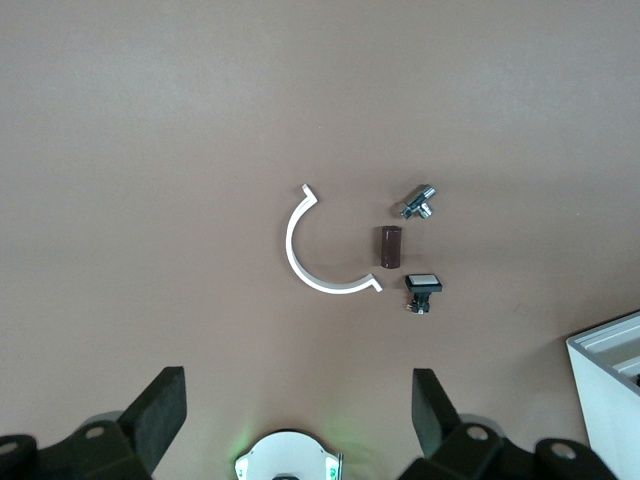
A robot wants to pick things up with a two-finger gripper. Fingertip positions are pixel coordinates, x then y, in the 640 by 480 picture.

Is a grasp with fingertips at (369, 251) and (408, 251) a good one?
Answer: Yes

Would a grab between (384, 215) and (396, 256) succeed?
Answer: No

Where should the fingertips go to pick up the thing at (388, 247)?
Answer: [[374, 246], [404, 245]]

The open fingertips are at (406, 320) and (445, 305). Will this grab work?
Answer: No

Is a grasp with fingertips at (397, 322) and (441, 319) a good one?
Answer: No

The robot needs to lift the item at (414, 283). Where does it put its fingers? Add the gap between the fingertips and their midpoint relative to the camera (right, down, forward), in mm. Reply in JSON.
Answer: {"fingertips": [[398, 290], [444, 287]], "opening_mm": 74, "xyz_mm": [157, 71, 618]}

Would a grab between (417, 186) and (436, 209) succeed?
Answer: Yes

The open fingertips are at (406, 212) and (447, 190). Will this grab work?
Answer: No

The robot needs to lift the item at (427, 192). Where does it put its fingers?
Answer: [[407, 190], [431, 219]]

